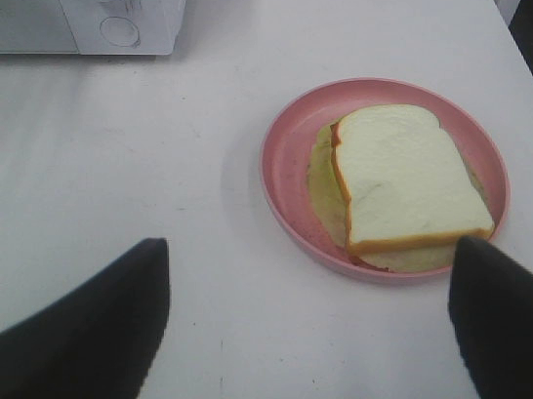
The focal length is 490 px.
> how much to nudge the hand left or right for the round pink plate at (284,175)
1.9 centimetres to the left.
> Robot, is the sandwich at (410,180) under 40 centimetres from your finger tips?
Yes.
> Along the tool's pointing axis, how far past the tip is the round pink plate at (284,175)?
28.9 centimetres.
